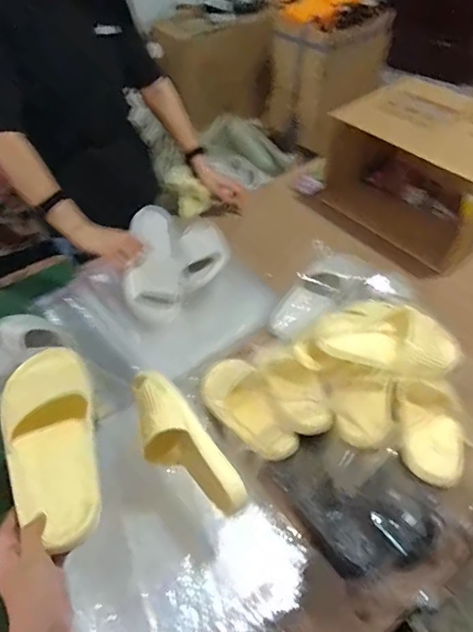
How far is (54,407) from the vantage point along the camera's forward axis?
52.9 cm

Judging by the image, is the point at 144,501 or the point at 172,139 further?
the point at 172,139

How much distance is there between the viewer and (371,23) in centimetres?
182.2

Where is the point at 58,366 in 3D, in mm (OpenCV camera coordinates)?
(-232, 66, 573)

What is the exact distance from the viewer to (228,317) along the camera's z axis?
3.378ft

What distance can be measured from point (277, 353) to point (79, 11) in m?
0.806

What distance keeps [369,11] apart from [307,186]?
1.085 m

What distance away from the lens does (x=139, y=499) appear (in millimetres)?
701

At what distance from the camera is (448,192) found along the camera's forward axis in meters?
1.066

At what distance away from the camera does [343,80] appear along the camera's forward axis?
1946 mm

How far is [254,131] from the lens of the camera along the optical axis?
1441 millimetres

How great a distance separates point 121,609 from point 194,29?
2.368 meters

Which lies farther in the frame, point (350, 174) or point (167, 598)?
point (350, 174)

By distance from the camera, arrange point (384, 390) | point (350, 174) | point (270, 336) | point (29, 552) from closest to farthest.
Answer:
point (29, 552) → point (384, 390) → point (270, 336) → point (350, 174)

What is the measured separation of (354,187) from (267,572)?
94.1 centimetres

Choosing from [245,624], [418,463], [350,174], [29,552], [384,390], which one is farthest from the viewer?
[350,174]

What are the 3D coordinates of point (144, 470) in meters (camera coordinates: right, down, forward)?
(-0.152, 0.254, 0.724)

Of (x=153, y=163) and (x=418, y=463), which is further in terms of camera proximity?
(x=153, y=163)

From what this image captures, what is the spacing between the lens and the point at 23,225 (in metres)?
1.409

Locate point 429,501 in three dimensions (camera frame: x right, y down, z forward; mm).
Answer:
(290, 278, 661)

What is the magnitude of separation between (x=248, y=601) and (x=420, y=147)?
996mm

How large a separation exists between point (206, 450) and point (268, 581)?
21.8 cm

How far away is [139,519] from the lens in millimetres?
686
